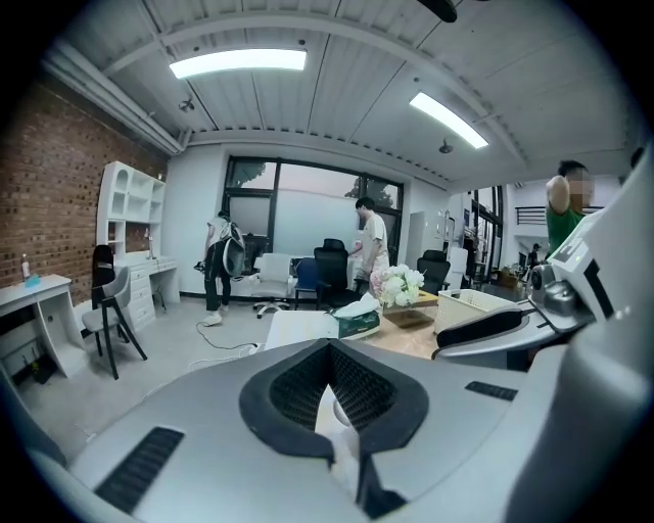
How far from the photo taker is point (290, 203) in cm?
267.7

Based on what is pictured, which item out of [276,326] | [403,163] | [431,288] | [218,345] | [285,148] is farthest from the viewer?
[403,163]

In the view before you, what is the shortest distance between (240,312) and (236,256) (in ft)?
2.668

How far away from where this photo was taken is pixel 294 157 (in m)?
2.471

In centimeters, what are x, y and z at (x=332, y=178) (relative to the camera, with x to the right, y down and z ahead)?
(12.2, -166.7, 275.9)

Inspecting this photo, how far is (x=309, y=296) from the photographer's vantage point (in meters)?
2.568

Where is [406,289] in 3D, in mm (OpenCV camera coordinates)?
(256, 81, 459)

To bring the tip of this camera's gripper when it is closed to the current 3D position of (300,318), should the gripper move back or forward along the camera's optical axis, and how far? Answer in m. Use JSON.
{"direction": "forward", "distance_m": 0.413}

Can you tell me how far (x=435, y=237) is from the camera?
2.520m

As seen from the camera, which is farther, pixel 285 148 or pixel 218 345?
pixel 285 148

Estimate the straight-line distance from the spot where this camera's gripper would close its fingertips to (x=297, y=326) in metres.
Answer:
0.399

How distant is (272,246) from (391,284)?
8.342 feet

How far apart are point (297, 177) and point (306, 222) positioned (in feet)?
2.863

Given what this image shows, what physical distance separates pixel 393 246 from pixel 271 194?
8.862ft

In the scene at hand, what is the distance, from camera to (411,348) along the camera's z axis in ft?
1.219

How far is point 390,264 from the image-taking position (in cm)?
332.2

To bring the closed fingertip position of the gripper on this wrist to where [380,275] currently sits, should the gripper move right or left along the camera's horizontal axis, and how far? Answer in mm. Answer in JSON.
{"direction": "right", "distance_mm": 206}

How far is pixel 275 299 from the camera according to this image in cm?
231.5

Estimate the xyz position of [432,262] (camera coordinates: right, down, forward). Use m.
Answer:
(1.604, -0.034, 2.063)

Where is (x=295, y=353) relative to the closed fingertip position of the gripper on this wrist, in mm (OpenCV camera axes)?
(-26, 1, -25)

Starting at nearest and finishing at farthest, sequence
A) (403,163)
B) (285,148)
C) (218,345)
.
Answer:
(218,345) < (285,148) < (403,163)

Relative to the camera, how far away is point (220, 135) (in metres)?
1.841

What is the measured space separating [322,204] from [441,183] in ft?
9.237

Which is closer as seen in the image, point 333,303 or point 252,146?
point 333,303

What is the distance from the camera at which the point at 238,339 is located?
1.450 metres

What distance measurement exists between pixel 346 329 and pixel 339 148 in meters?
2.916

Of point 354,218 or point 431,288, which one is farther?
point 354,218
